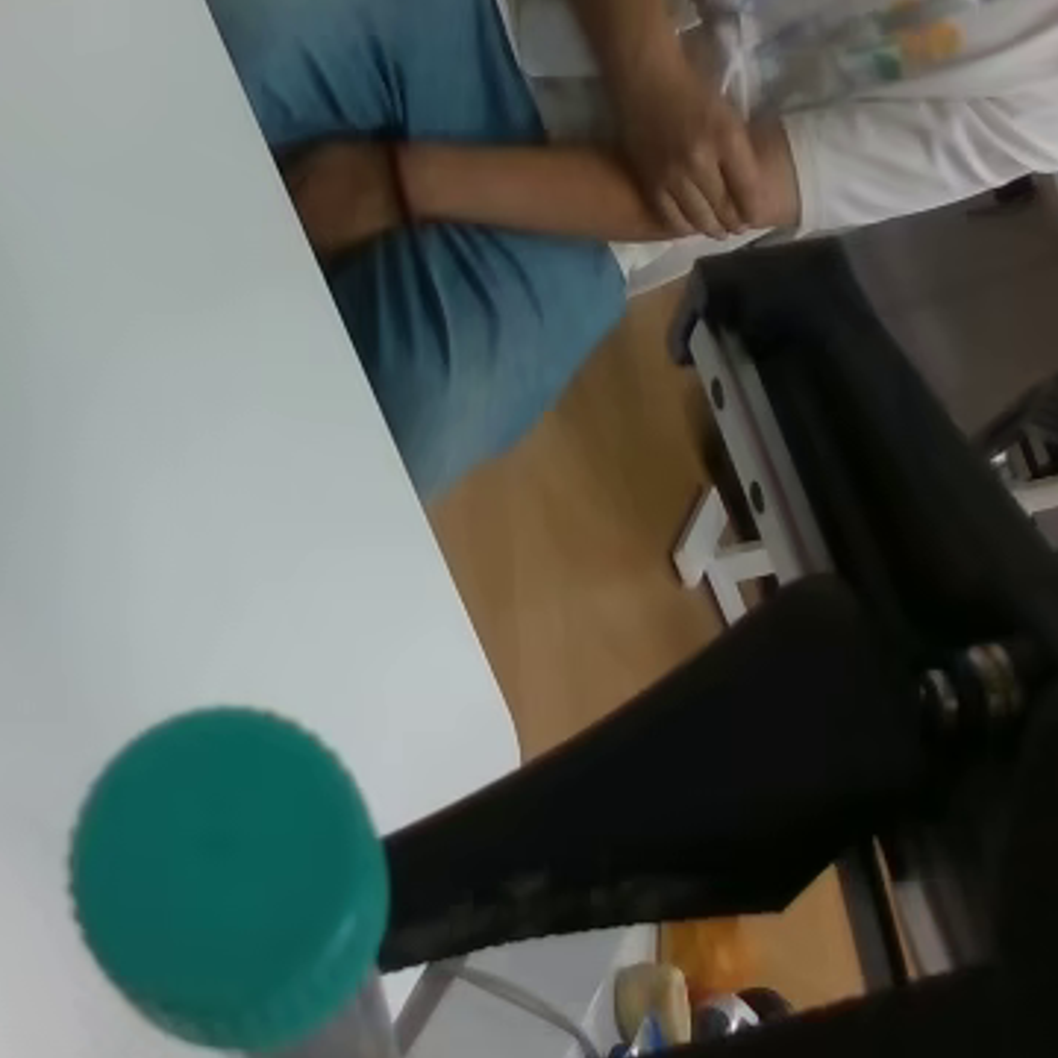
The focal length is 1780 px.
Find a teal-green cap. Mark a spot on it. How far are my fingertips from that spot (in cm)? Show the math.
Where the fingertips would meet: at (322, 807), depth ≈ 12.4 cm
Teal-green cap: at (224, 847), depth ≈ 11.0 cm
Ahead = object depth − fingertip depth = 11.0 − 12.4 = -1.4 cm
Right of the fingertips ≈ -0.6 cm
Down from the fingertips ≈ -0.1 cm
Straight-line distance = √(ahead² + right² + down²) = √((-1.4)² + (-0.6)² + (-0.1)²) = 1.5 cm
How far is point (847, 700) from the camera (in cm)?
17.3
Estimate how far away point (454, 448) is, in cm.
107.3
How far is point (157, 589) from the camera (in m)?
0.48
